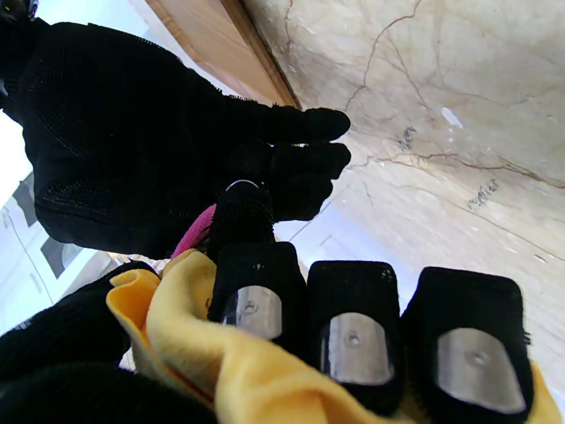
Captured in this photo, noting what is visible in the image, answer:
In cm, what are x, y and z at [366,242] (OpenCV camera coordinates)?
(14.7, 5.3, 55.9)

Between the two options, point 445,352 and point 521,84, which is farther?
point 521,84

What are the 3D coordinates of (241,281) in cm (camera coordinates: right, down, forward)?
(-1.2, 2.0, 9.3)

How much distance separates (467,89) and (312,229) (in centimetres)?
49.0

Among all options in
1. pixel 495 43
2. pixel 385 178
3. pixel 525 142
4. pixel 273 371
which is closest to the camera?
pixel 273 371

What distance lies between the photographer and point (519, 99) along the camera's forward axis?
114 millimetres

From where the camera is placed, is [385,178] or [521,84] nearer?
[521,84]

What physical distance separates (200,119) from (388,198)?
212mm

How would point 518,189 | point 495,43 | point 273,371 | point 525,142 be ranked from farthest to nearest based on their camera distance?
point 518,189, point 525,142, point 495,43, point 273,371

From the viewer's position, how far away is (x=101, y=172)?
0.441ft

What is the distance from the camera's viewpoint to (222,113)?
0.18 meters

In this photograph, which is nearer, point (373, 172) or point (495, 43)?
point (495, 43)

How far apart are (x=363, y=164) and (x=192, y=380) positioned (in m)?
0.25

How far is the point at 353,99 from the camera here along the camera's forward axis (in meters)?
0.22

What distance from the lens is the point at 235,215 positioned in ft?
0.41

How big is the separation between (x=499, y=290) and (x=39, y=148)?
169 millimetres

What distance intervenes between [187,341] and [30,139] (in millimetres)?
111

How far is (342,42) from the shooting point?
0.18 meters

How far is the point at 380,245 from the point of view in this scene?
544 millimetres

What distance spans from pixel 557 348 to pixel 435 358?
0.27m

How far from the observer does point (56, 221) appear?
129 mm

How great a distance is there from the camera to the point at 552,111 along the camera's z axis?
0.11 metres

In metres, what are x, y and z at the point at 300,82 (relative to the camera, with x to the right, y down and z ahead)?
(0.015, -0.106, 0.269)
